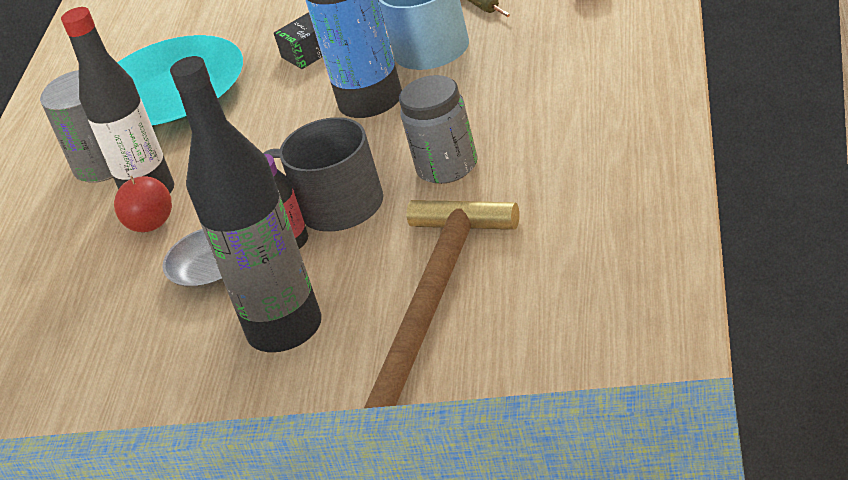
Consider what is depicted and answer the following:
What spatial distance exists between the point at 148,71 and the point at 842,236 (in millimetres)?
1382

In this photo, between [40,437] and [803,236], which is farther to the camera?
[803,236]

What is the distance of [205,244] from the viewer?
1.58 metres

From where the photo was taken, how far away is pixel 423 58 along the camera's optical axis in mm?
1757

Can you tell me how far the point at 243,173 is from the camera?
1326 mm

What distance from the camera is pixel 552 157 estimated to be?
1583 millimetres

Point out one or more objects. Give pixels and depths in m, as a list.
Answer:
- mug (425, 31): 1.735 m
- hammer (434, 281): 1.434 m

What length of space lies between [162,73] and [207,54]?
0.06 metres

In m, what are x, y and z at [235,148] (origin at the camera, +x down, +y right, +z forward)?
(-0.079, -0.164, 1.322)

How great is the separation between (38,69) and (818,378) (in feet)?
4.33

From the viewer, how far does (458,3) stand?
1.75 m

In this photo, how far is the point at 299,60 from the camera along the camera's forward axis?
1818 millimetres

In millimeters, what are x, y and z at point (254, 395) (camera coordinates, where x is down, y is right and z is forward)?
(143, -156, 1402)

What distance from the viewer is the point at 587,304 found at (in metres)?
1.40

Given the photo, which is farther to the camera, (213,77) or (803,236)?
(803,236)

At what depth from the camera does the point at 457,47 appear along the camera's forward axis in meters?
1.76

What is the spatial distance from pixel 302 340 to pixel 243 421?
550mm
